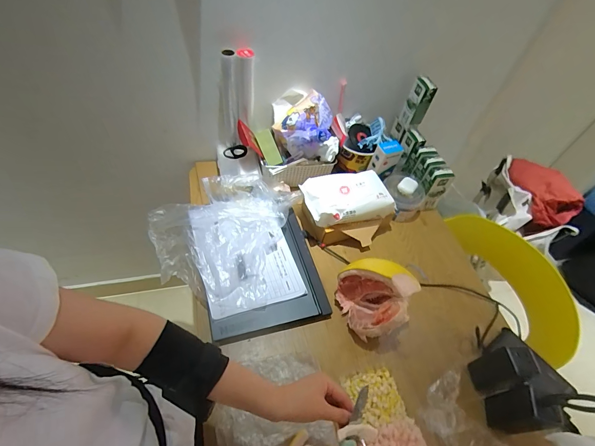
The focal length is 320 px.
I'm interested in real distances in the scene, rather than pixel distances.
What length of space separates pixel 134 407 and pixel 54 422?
0.197 m

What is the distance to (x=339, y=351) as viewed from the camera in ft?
2.178

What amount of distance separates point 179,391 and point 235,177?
51.9 cm

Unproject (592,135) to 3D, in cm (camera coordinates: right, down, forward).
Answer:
(132.7, -39.2, 151.0)

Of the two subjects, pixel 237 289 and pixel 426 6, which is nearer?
pixel 237 289

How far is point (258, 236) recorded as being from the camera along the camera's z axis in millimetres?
715

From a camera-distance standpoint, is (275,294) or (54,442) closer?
(54,442)

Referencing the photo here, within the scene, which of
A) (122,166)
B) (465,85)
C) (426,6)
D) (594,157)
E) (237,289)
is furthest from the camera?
(594,157)

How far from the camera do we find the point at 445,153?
46.81 inches

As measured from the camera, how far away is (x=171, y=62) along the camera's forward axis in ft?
2.277

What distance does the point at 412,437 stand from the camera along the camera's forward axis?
56.0cm

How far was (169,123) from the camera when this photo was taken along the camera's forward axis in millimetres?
814

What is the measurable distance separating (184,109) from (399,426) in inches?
32.76

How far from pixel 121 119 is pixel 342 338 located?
733mm

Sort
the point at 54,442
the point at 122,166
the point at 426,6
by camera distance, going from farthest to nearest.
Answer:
the point at 122,166 > the point at 426,6 > the point at 54,442

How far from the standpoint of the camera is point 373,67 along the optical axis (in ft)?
2.883

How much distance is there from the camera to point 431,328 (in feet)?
2.396

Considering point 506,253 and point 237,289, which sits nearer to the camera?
point 237,289

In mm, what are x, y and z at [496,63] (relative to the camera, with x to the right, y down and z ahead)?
(575, -461, 968)

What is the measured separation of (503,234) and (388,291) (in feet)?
1.649

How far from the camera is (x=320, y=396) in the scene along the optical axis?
41.0 cm

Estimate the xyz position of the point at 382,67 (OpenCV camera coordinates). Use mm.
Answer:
(228, -418, 889)

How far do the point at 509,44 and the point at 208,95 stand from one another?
0.836 m
